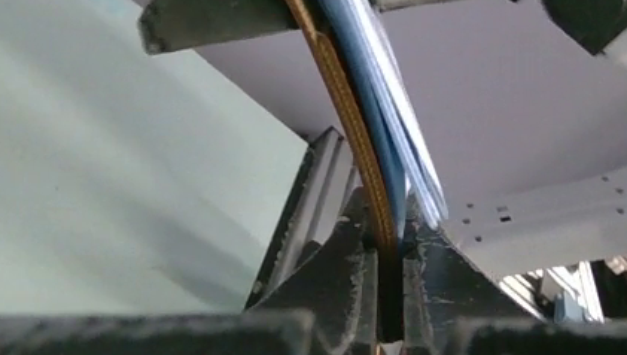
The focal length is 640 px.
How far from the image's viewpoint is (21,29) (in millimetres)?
580

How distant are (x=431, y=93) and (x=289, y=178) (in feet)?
0.673

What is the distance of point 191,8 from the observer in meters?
0.229

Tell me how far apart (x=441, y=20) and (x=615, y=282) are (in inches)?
36.77

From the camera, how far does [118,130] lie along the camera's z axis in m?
0.583

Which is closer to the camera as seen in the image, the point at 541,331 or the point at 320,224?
the point at 541,331

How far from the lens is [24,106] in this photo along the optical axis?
53.2 cm

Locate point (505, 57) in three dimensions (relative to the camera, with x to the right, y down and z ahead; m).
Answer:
(0.225, -0.140, 0.722)

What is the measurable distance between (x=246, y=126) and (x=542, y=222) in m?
0.357

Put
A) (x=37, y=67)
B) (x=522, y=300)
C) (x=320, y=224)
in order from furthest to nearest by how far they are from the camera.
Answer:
(x=522, y=300), (x=320, y=224), (x=37, y=67)

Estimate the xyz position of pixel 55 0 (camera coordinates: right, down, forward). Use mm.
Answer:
(-241, -168, 630)

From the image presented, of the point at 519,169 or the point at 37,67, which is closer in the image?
the point at 37,67

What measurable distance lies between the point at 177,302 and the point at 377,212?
433 millimetres

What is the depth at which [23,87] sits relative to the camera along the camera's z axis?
21.39 inches

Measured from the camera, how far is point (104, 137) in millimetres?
568

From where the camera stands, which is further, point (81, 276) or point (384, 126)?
point (81, 276)

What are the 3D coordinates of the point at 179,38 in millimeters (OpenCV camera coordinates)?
(-45, -48, 225)

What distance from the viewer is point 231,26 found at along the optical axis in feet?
0.800

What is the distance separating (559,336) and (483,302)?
5.1 centimetres

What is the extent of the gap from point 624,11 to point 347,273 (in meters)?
0.290

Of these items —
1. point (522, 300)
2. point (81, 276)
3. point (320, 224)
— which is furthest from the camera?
point (522, 300)

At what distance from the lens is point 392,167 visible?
0.103 meters

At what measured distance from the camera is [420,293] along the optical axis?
88 mm
